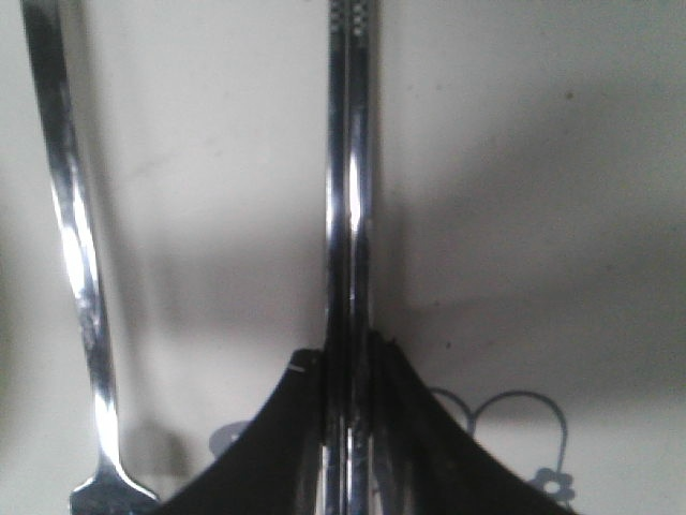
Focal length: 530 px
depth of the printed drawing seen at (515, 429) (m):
0.129
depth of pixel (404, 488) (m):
0.076
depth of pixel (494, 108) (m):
0.106
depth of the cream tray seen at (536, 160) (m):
0.109
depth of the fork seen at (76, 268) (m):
0.122
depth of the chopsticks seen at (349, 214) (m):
0.114
